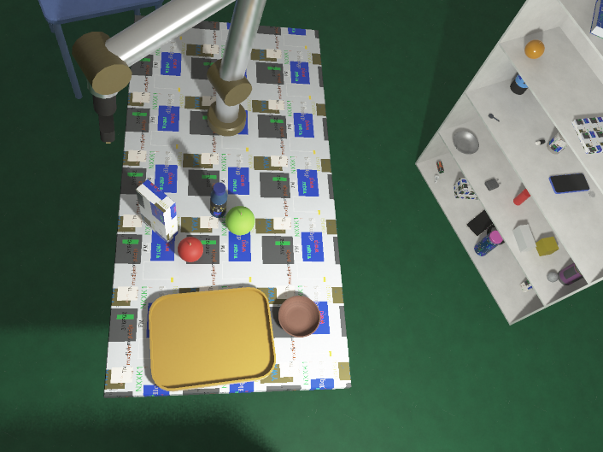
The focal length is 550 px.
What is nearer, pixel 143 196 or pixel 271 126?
pixel 143 196

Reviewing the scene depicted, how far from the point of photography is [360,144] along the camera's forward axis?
2.53 m

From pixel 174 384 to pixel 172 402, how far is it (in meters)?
0.74

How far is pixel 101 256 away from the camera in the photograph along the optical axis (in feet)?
6.93

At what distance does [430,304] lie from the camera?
7.411 ft

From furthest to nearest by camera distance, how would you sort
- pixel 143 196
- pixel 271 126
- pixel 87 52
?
pixel 271 126 > pixel 143 196 > pixel 87 52

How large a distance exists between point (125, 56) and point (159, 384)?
70.7 cm

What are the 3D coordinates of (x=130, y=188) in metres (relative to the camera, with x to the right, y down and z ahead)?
(-0.449, -0.098, 1.450)

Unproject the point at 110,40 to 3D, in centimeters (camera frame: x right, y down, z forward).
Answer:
(-37.5, -36.4, 108.9)

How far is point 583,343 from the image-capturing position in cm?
230.3

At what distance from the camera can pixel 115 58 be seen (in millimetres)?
1079

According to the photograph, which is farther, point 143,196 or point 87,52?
point 143,196

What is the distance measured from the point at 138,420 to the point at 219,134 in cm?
104.1

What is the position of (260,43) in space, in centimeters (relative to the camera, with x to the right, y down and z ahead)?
(-12.9, -57.1, 172.6)

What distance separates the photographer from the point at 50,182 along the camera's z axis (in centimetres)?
220.3

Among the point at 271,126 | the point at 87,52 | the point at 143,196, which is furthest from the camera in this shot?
the point at 271,126

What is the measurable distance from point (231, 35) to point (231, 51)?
0.04 m

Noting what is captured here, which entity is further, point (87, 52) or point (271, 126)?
point (271, 126)

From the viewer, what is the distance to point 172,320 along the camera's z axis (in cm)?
132.3

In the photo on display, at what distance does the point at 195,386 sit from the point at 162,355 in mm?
108

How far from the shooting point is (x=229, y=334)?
1.33 meters

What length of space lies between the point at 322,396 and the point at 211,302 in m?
0.86

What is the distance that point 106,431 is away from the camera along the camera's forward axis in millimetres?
1865
